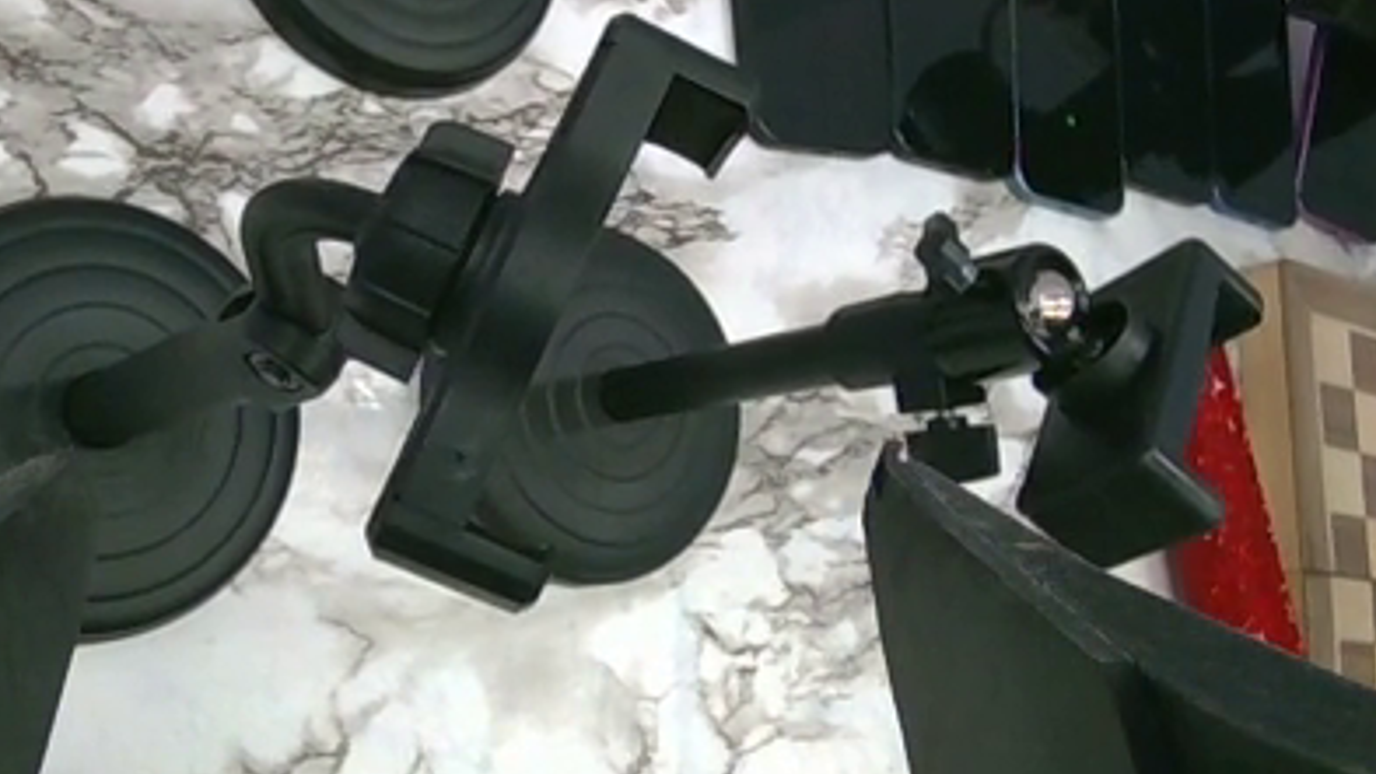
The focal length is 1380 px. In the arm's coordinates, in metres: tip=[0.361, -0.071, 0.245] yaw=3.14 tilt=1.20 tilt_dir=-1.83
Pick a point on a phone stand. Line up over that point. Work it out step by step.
Phone stand: pixel (456, 341)
Going straight down, the gripper lands at: (397, 510)
Gap right in the picture ≈ 0.007 m
Gap up in the picture ≈ 0.021 m
Picture right, in the arm's axes = (cos(yaw), sin(yaw)) = (cos(3.14), sin(3.14)) = (-1.000, 0.002)
Picture up, in the arm's axes = (-sin(yaw), cos(yaw)) = (-0.002, -1.000)
Move = gap right × picture right + gap up × picture up = 0.007 × (-1.000, 0.002) + 0.021 × (-0.002, -1.000) = (-0.007, -0.021) m
Goal = tip + move = (0.361, -0.071) + (-0.007, -0.021) = (0.354, -0.092) m
Length of the move = √((-0.007)² + (-0.021)²) = 0.022 m
Lined up before the move (within 0.02 m)? 0.022 ≥ 0.02, so no
